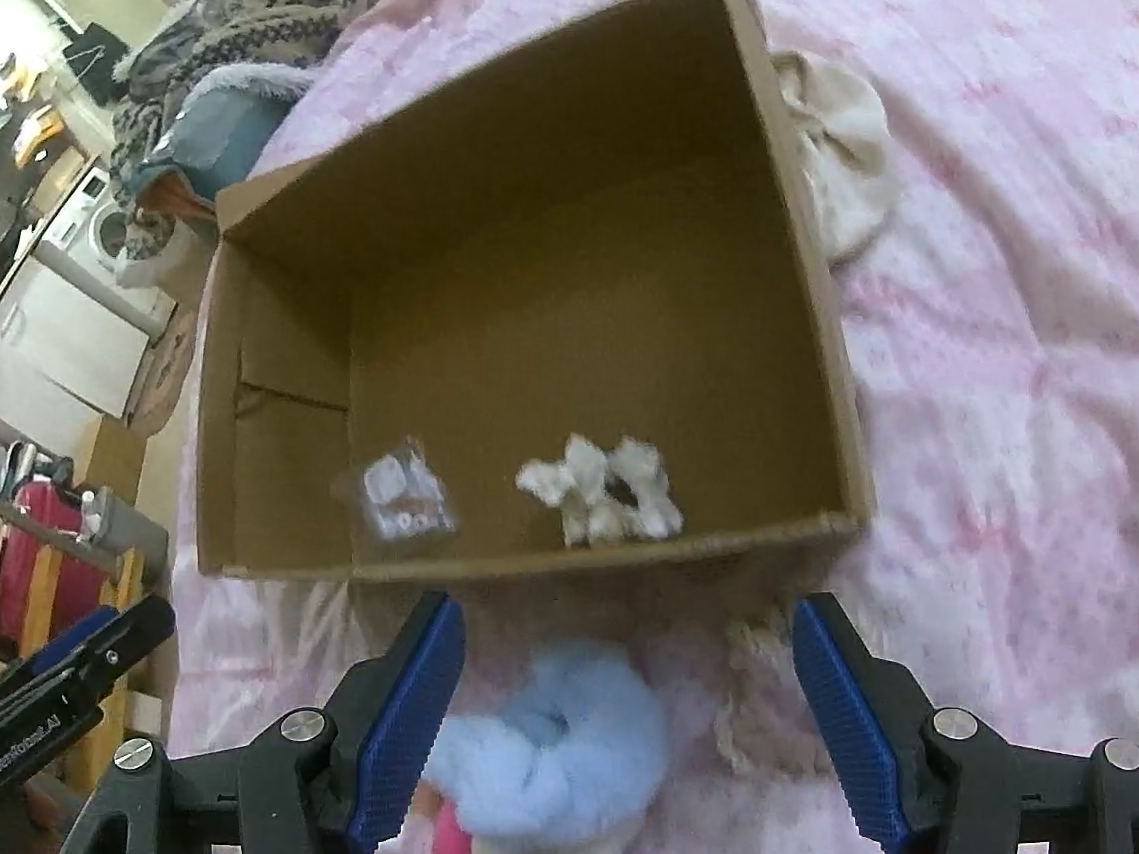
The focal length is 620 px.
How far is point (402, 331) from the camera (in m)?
0.336
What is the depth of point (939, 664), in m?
0.177
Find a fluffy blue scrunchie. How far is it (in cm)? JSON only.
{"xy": [554, 749], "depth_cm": 17.3}
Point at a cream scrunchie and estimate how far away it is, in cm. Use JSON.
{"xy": [602, 500], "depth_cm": 23.4}
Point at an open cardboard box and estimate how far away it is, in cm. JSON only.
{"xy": [824, 313], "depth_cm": 14.1}
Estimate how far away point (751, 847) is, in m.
0.169
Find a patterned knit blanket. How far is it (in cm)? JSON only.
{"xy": [269, 4], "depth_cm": 60.5}
